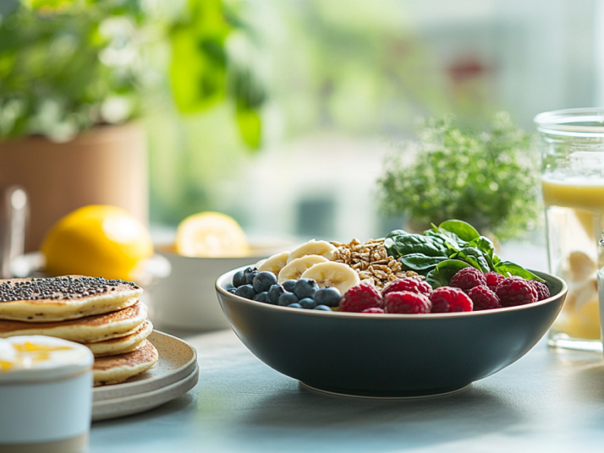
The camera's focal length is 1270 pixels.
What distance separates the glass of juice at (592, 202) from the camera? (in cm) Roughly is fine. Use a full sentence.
The estimated depth of the glass of juice at (592, 202) from the camera is 76 cm.
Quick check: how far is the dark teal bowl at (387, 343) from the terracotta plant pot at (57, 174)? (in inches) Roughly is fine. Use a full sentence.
Going straight from the dark teal bowl at (387, 343) to the terracotta plant pot at (57, 174) covers 20 in.
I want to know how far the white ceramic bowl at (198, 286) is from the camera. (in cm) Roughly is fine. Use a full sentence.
From where the picture was taken, the white ceramic bowl at (198, 286) is about 85 cm away.
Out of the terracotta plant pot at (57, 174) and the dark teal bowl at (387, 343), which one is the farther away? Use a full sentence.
Checking the terracotta plant pot at (57, 174) against the dark teal bowl at (387, 343), the farther from the camera turns out to be the terracotta plant pot.
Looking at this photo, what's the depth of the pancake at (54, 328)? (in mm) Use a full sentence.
From the viewpoint of this photo, the pancake at (54, 328) is 633 mm away.
